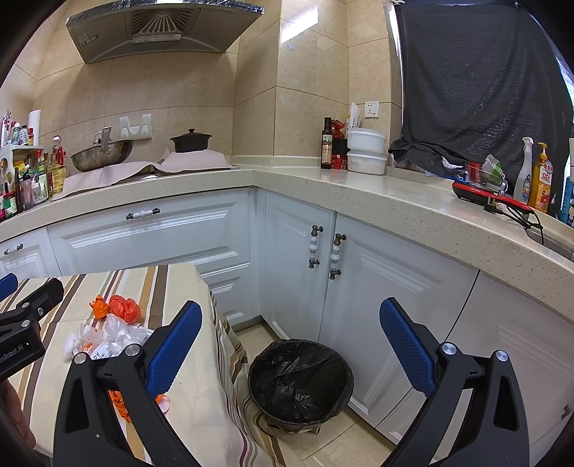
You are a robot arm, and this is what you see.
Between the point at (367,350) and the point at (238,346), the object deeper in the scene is the point at (238,346).
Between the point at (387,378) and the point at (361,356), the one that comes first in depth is the point at (387,378).
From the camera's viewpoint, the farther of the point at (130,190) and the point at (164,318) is the point at (130,190).
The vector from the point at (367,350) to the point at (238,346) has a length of 436 mm.
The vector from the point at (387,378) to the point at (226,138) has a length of 1376 mm.
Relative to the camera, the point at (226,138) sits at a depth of 1188 mm.
